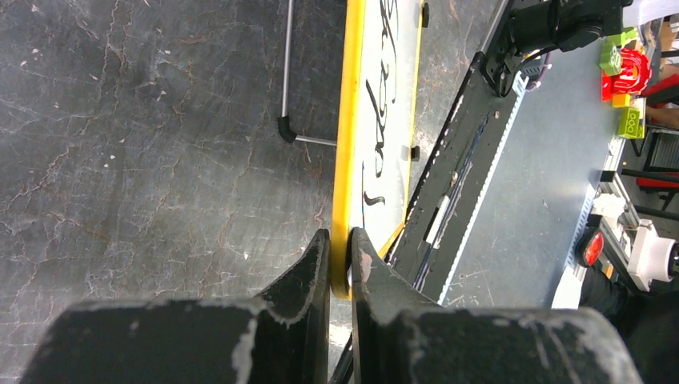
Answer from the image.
real distance the surface at 442,106 to the surface at 193,251: 0.344 metres.
nearer item, the surface at 442,106 vs the surface at 98,142: The surface at 98,142.
the surface at 193,251 depth estimate: 0.287 metres.
